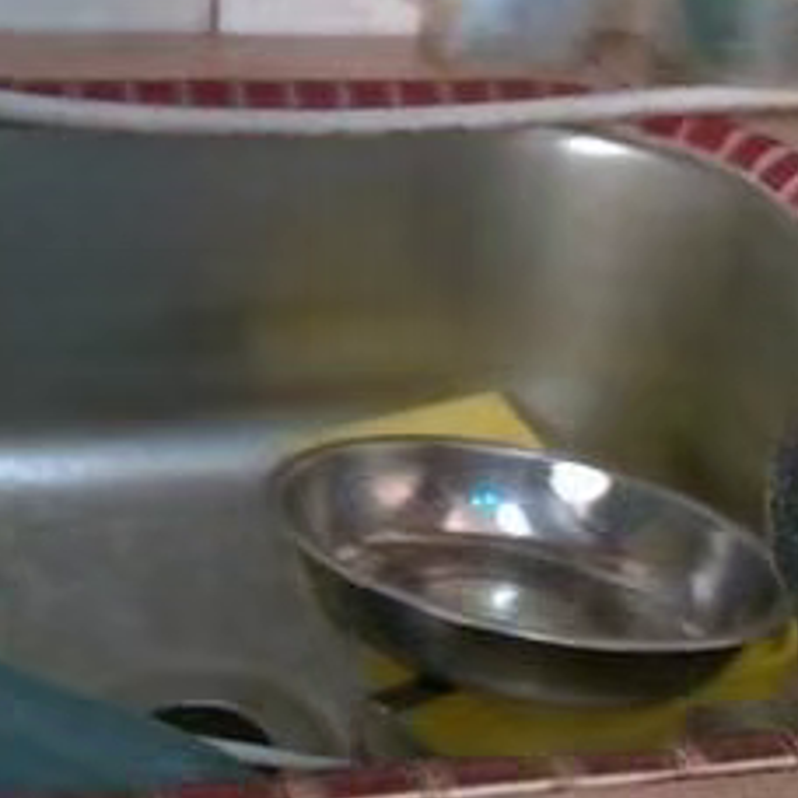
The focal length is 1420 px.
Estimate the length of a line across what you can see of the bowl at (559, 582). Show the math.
Physical size: about 13.2 cm
Opposite edges: (285, 523), (778, 629)
Size in the image = sqrt((778 - 285)^2 + (629 - 523)^2) = 504 px
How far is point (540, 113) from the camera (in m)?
0.505
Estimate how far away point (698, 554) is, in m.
0.413
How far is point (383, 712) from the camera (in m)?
0.387
